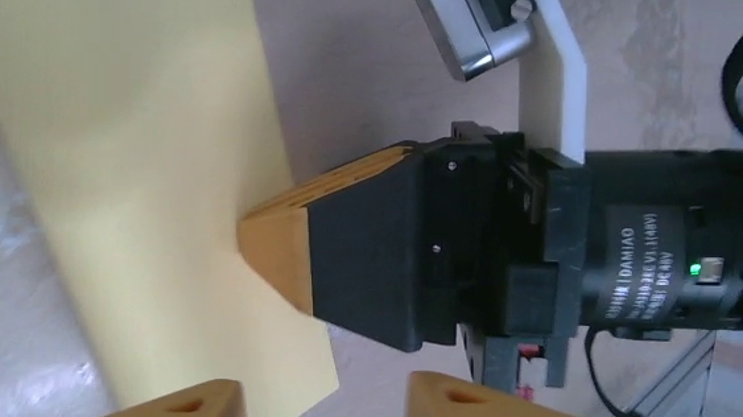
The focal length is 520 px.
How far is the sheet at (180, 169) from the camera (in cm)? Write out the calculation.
Real size ≈ 8.3 cm
Opposite edges: (42, 230), (278, 127)
Size in pixels = √((278 - 42)² + (230 - 127)²) = 257 px
Depth = focal length · real size / size in pixels = 520 · 8.3 / 257 = 16.8 cm
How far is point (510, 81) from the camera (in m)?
0.264
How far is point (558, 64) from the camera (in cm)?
13.7
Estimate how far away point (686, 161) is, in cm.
15.3
